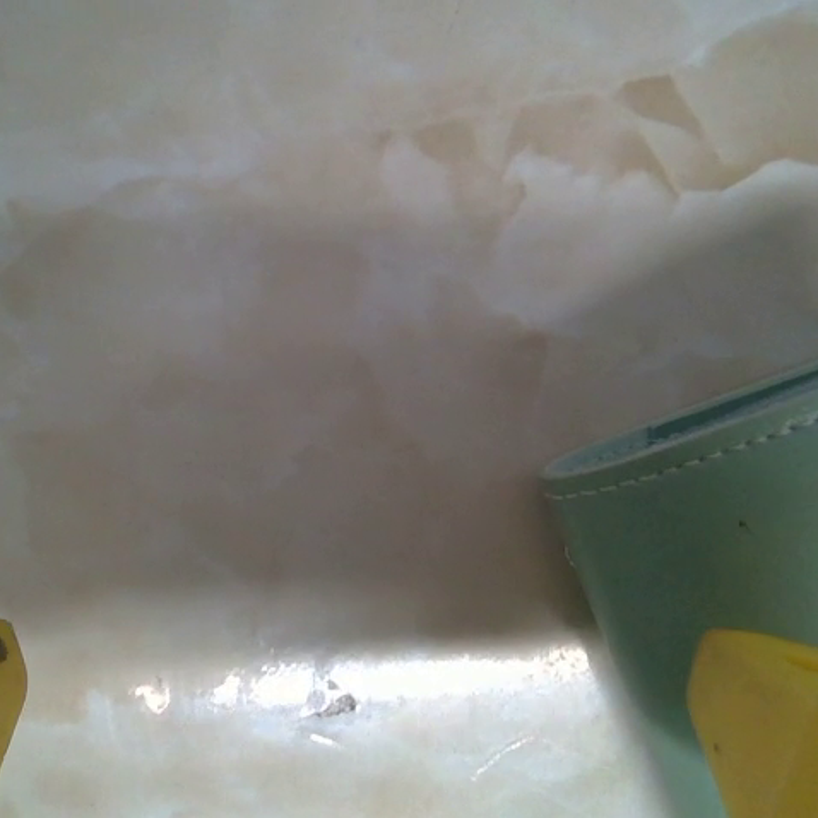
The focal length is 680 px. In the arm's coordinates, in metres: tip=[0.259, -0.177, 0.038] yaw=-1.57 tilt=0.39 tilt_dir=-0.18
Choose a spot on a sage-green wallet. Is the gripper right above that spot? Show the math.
Sage-green wallet: at (752, 510)
Where the gripper would land: (346, 591)
Gap right in the picture ≈ 0.056 m
Gap up in the picture ≈ 0.020 m
Picture right, in the arm's axes = (cos(yaw), sin(yaw)) = (cos(-1.57), sin(-1.57)) = (0.001, -1.000)
Picture up, in the arm's axes = (-sin(yaw), cos(yaw)) = (1.000, 0.001)
Move = gap right × picture right + gap up × picture up = 0.056 × (0.001, -1.000) + 0.020 × (1.000, 0.001) = (0.020, -0.056) m
Target = tip + move = (0.259, -0.177) + (0.020, -0.056) = (0.279, -0.233) m
Length of the move = √(0.020² + (-0.056)²) = 0.059 m
Lined up (within 0.02 m)? 0.059 ≥ 0.02, so no
